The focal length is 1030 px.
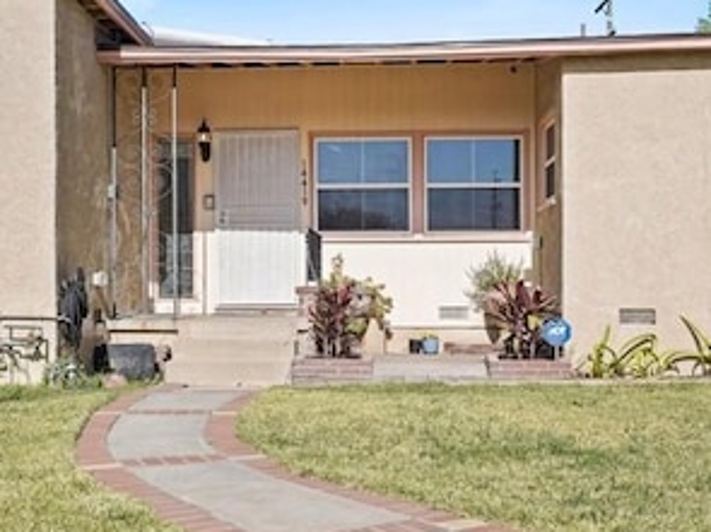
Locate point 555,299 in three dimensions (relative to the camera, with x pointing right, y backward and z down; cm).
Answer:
(224, -1172, 38)

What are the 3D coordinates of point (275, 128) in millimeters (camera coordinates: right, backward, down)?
(-1080, -13802, -1846)

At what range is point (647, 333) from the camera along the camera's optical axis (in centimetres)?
1145

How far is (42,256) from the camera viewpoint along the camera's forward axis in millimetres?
10461

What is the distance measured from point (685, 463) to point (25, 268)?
272 inches

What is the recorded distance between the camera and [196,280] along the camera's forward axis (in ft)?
45.1

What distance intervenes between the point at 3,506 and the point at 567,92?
8.15 metres

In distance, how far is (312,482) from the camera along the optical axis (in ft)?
19.5

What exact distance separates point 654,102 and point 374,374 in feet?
14.0

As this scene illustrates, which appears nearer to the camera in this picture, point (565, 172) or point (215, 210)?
point (565, 172)

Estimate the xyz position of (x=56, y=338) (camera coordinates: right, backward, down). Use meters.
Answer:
(-3.13, -10.57, 0.76)

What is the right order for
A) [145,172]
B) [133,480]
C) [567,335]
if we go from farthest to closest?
[145,172] → [567,335] → [133,480]

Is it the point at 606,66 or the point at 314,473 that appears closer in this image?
the point at 314,473

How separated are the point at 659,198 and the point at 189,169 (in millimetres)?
6097

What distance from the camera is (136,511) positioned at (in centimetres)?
510

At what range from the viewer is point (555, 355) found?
11.4 meters

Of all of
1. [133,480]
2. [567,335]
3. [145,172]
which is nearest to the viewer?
[133,480]

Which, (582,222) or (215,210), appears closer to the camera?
(582,222)

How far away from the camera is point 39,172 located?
1043 centimetres

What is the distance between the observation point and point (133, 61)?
1200 centimetres

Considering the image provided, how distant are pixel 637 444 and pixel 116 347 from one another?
5975 millimetres

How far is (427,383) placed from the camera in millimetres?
10207

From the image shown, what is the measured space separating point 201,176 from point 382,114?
257 centimetres
